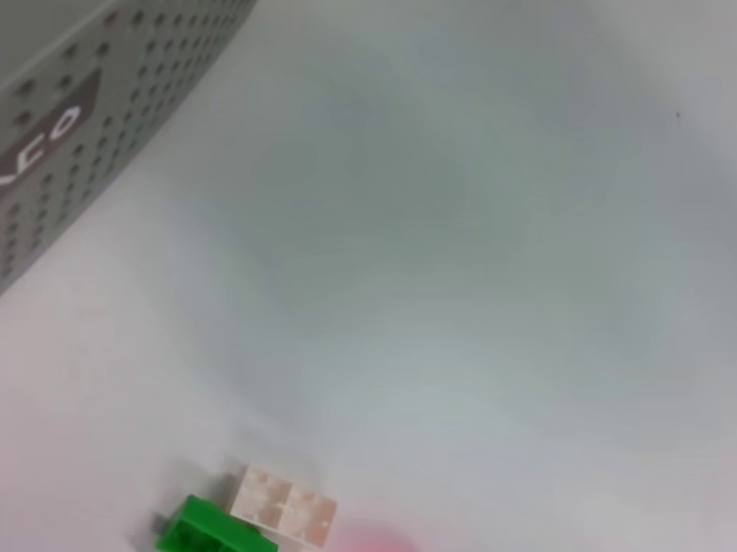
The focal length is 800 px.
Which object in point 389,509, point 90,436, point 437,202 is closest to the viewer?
point 90,436

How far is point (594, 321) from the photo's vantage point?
0.334 m

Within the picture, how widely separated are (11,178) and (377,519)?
0.547ft

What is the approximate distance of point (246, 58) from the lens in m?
0.299

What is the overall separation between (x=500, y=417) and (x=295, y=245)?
100 millimetres

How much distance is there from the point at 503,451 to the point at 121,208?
15.9 centimetres

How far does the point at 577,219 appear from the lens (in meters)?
0.347

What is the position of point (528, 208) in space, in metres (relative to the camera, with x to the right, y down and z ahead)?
(0.068, -0.029, 0.337)

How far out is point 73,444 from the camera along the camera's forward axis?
233 mm

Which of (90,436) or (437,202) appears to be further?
(437,202)

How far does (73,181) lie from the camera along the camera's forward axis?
19.4cm

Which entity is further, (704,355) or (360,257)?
(704,355)

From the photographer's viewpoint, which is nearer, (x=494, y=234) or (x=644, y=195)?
(x=494, y=234)

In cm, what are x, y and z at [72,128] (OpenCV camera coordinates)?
(-5.9, -3.0, 16.2)

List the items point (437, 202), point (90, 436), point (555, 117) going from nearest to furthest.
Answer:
point (90, 436) → point (437, 202) → point (555, 117)

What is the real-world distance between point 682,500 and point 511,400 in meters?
0.087

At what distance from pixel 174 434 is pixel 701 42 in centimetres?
34.4

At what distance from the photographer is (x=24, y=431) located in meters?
0.228

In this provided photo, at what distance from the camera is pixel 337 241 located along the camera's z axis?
0.291 meters

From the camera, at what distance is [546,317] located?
323mm

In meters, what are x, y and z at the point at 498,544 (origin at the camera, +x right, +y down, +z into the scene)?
(0.045, 0.094, 0.281)

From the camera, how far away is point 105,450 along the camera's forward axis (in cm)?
23.6

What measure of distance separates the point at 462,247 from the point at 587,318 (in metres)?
0.063
